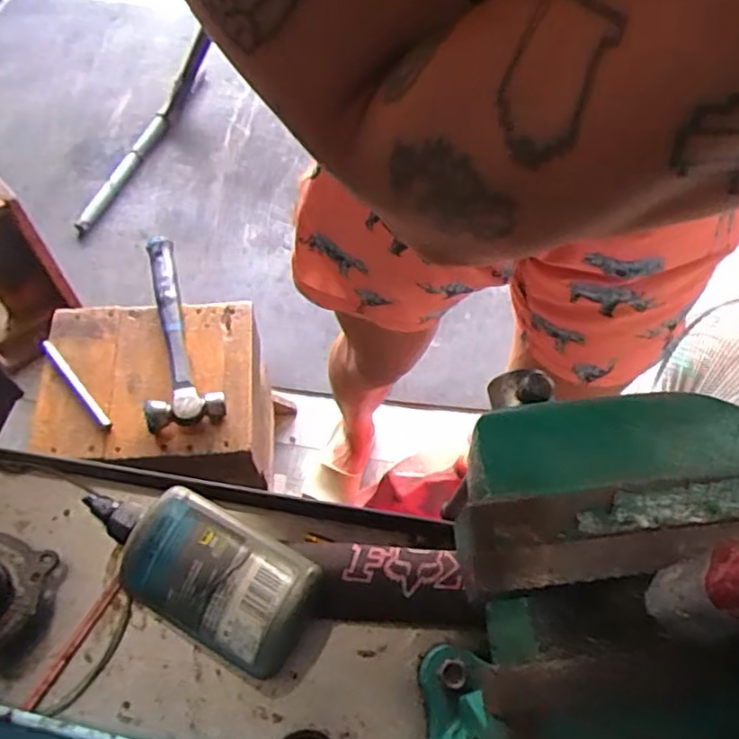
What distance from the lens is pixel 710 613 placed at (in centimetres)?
14.6

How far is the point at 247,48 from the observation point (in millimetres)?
200

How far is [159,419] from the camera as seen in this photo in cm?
85.2

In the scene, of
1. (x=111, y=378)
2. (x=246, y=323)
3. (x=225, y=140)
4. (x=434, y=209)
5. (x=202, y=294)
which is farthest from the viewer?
(x=225, y=140)

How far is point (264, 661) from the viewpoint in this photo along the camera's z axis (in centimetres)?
31.9

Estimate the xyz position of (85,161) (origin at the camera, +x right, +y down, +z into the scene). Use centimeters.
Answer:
(-76.3, -56.0, 169.2)

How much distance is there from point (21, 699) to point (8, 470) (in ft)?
0.41

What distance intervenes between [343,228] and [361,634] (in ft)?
1.14

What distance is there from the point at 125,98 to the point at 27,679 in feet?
5.98

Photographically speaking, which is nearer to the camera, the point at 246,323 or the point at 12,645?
the point at 12,645

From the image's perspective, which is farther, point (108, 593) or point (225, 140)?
point (225, 140)

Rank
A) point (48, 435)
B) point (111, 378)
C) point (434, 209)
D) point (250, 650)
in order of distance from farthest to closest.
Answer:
point (111, 378)
point (48, 435)
point (250, 650)
point (434, 209)

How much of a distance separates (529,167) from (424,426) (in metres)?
1.22

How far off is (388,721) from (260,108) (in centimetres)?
189.4

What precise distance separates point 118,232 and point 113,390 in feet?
2.65

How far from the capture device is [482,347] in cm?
146.4

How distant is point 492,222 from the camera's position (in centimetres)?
19.6

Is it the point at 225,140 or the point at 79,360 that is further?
the point at 225,140

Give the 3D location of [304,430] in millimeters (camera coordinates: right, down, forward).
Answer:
(-140, 130, 1351)

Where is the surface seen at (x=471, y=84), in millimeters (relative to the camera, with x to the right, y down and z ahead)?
(27, -75, 165)

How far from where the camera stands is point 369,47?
191mm

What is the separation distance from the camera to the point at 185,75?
6.165ft

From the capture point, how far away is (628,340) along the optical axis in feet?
2.02
